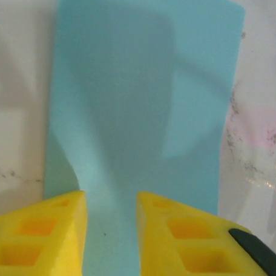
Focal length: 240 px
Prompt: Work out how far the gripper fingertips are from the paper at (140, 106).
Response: 0.041 metres.

